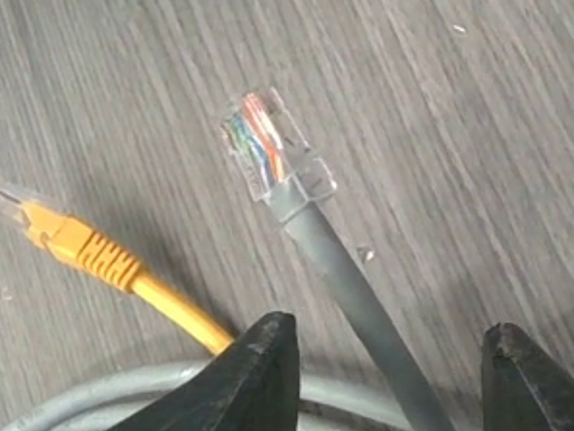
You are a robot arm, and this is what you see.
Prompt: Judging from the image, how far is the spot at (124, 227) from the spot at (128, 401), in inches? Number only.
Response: 1.8

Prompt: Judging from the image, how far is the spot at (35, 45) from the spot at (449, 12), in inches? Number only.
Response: 4.9

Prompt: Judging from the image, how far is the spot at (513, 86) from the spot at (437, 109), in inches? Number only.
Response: 0.7

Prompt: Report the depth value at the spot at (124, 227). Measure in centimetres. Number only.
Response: 22.8

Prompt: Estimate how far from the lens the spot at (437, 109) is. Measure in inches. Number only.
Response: 7.2

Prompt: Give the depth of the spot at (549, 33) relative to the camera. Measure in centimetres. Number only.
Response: 17.2

